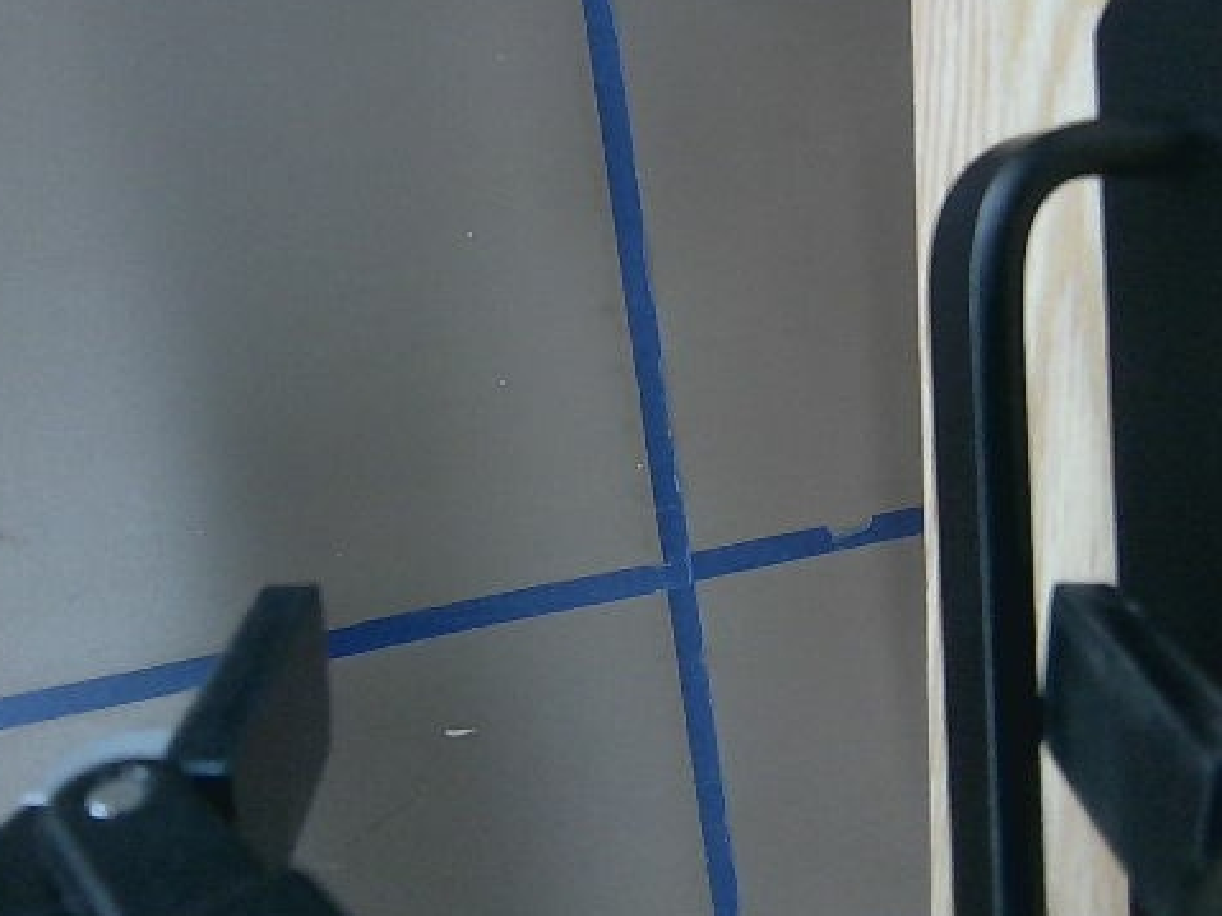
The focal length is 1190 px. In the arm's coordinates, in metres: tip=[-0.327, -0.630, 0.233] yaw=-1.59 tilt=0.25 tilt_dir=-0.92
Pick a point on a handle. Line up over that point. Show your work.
Handle: at (983, 562)
Going straight down, the gripper lands at: (509, 412)
Gap right in the picture ≈ 0.033 m
Gap up in the picture ≈ 0.012 m (as if seen from straight overhead; perspective puts the point's pixel below the landing spot)
Picture right, in the arm's axes = (cos(yaw), sin(yaw)) = (cos(-1.59), sin(-1.59)) = (-0.019, -1.000)
Picture up, in the arm's axes = (-sin(yaw), cos(yaw)) = (1.000, -0.019)
Move = gap right · picture right + gap up · picture up = 0.033 · (-0.019, -1.000) + 0.012 · (1.000, -0.019) = (0.011, -0.033) m
New position = tip + move = (-0.327, -0.630) + (0.011, -0.033) = (-0.316, -0.663) m
Distance to move = √(0.011² + (-0.033)²) = 0.035 m
Lined up before moving (within 0.02 m)? 0.035 ≥ 0.02, so no
